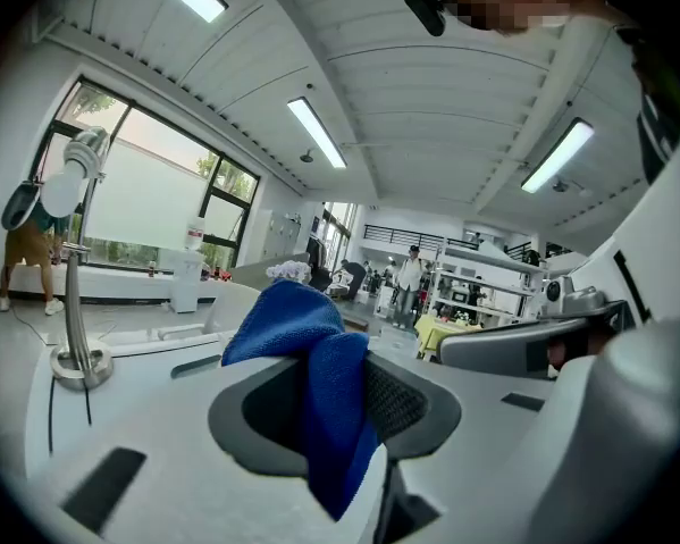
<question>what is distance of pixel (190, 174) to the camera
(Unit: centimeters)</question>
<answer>184.6 cm.</answer>
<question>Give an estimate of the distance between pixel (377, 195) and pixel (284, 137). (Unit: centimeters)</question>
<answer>202.9 cm.</answer>
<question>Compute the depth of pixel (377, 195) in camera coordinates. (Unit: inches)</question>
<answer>128.0 in.</answer>
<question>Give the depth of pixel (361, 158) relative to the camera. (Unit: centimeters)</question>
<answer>214.4 cm.</answer>
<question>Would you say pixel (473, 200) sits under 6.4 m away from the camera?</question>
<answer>Yes.</answer>
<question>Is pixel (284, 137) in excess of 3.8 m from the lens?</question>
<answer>No.</answer>
